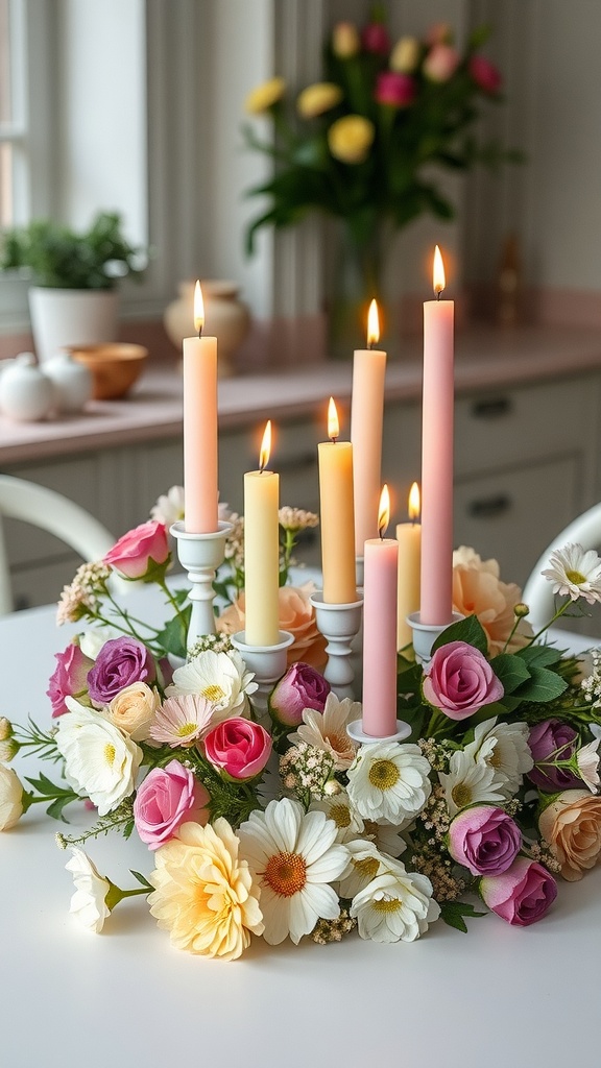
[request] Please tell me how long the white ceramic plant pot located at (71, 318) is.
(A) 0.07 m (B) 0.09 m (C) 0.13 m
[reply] (C) 0.13 m
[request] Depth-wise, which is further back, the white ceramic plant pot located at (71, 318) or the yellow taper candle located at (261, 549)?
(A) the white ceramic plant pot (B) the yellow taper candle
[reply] (A) the white ceramic plant pot
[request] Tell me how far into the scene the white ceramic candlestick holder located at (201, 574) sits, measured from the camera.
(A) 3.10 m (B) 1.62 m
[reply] (B) 1.62 m
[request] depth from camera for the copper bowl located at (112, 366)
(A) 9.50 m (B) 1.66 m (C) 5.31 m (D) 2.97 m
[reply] (D) 2.97 m
